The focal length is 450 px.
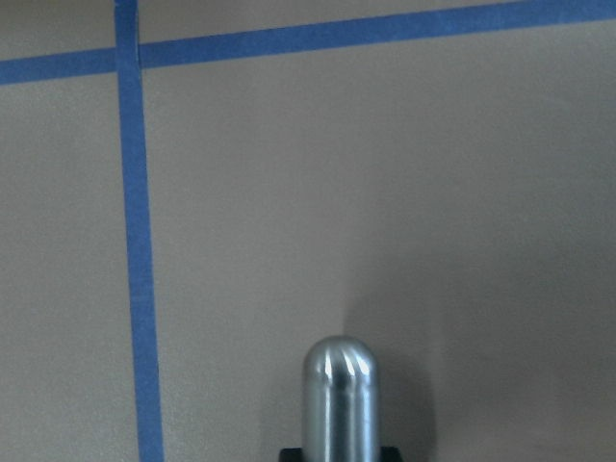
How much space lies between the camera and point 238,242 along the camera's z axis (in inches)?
6.67

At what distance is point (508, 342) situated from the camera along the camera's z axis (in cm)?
15.9

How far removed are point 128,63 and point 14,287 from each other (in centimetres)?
10.1

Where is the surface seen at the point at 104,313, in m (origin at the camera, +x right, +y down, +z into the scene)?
(-0.080, 0.031, 0.175)

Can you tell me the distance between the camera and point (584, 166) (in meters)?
0.156

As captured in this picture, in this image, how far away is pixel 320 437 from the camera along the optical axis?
0.452 ft

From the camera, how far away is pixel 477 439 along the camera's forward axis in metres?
0.160

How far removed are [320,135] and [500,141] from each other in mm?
64

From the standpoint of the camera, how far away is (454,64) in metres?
0.161

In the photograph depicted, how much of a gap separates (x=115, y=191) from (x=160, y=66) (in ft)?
0.168

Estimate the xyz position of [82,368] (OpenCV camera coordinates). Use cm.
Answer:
(-8.9, 5.3, 17.6)

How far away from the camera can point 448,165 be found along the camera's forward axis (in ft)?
0.528

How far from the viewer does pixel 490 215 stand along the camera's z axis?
15.9 centimetres

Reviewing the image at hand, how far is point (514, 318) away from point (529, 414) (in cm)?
3.4

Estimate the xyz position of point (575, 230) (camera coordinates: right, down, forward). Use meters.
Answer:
(0.093, -0.001, 0.156)

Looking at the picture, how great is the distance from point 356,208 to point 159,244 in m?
0.077

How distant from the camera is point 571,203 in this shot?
0.156 meters

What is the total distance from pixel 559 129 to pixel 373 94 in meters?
0.066
